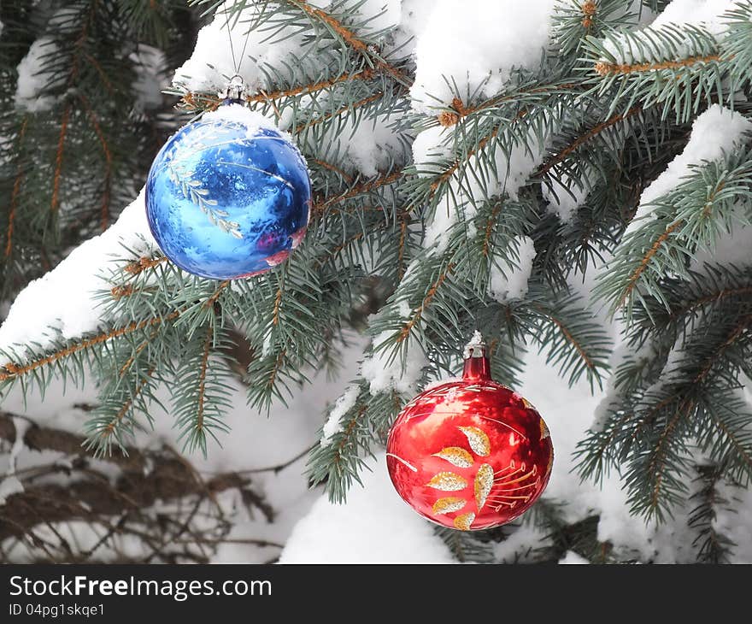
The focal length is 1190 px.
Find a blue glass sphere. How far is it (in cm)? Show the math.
Position in the image: (228, 195)
Edges: (202, 275), (254, 113)
Apparent size = √((254 − 202)² + (275 − 113)²) = 170 px
Real size ≈ 7.0 cm
Distance = focal length × real size ÷ apparent size = 1190 × 7.0 ÷ 170 = 49.0 cm
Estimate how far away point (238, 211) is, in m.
0.48
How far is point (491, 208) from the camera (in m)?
0.53
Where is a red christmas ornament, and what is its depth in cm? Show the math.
Position in the image: (470, 451)
Edges: (425, 516), (511, 390)
Apparent size = √((511 − 425)² + (516 − 390)²) = 153 px
Real size ≈ 6.7 cm
Distance = focal length × real size ÷ apparent size = 1190 × 6.7 ÷ 153 = 52.1 cm
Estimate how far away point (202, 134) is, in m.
0.49
